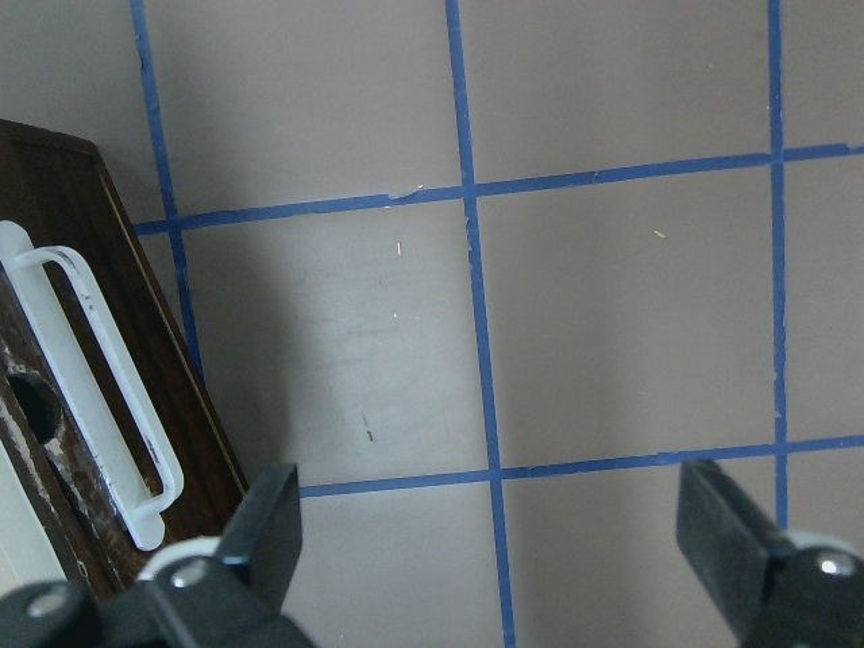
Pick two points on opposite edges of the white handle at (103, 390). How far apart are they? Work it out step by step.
Actual size ≈ 16.3 cm
Edges: (37, 249), (160, 510)
Size in pixels = sqrt((160 - 37)^2 + (510 - 249)^2) = 289 px
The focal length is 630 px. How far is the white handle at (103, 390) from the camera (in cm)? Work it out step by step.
Distance = focal length * actual size / size in pixels = 630 * 16.3 / 289 = 35.5 cm
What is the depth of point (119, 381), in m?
0.356
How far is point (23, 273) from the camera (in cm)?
34.7
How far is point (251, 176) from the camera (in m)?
0.498
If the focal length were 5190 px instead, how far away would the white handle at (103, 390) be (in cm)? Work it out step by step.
Distance = focal length * actual size / size in pixels = 5190 * 16.3 / 289 = 292.7 cm
